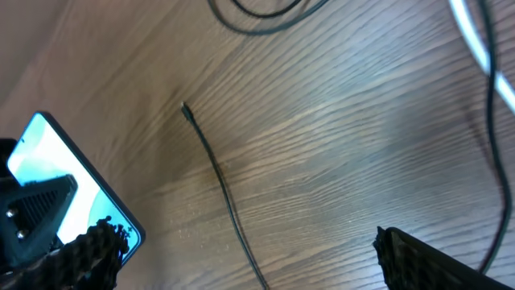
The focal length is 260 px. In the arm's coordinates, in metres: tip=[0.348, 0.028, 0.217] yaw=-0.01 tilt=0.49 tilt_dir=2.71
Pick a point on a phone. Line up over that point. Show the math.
Phone: at (47, 157)
Spot straight below the gripper: (344, 132)
Gap right in the picture ≈ -0.234 m
Gap up in the picture ≈ -0.013 m
Picture right, in the arm's axes = (cos(yaw), sin(yaw)) = (cos(-0.01), sin(-0.01)) = (1.000, -0.010)
Picture up, in the arm's axes = (-sin(yaw), cos(yaw)) = (0.010, 1.000)
Move = gap right × picture right + gap up × picture up = -0.234 × (1.000, -0.010) + (-0.013) × (0.010, 1.000) = (-0.234, -0.011) m
Goal = tip + move = (0.348, 0.028) + (-0.234, -0.011) = (0.114, 0.017) m
Length of the move = √((-0.234)² + (-0.011)²) = 0.234 m
Already lined up (within 0.02 m)? 0.234 ≥ 0.02, so no
